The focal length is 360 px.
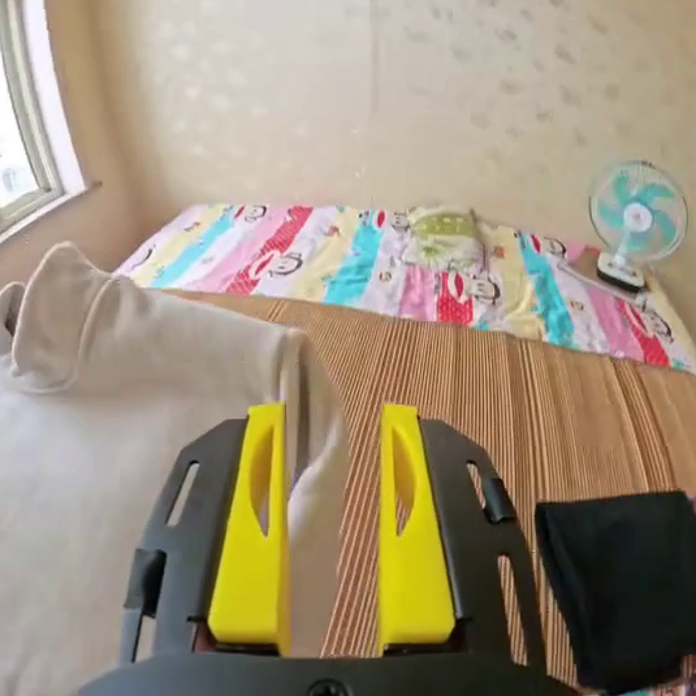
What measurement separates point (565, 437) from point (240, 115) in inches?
70.17

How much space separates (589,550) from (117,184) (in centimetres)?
243.7

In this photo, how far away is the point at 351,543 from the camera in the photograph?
540 mm

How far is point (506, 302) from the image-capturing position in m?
1.056

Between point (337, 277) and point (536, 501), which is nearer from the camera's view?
point (536, 501)

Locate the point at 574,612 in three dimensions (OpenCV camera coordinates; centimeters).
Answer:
(38.1, 40.3, 41.7)

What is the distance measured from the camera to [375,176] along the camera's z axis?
1552mm

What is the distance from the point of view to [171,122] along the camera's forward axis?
5.083ft

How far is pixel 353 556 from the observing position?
524 millimetres

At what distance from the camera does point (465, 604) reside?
5.5 cm

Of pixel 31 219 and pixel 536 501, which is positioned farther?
pixel 31 219

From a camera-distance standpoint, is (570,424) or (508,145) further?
(508,145)

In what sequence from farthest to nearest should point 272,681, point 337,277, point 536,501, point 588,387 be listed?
1. point 337,277
2. point 588,387
3. point 536,501
4. point 272,681

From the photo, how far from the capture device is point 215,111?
4.898 feet

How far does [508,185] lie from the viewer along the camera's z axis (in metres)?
1.391

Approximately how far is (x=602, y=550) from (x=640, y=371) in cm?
58.6

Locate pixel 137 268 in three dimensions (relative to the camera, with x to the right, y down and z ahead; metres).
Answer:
(-0.826, -0.344, 1.298)

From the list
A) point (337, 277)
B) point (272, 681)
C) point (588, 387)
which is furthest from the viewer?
point (337, 277)

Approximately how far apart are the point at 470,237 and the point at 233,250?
2.921 ft

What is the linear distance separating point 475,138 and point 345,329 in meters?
1.034

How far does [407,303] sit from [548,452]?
1.871ft

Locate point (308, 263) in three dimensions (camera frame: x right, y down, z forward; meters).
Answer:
(-0.131, -0.293, 1.241)

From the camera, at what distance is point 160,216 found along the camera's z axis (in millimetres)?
1915
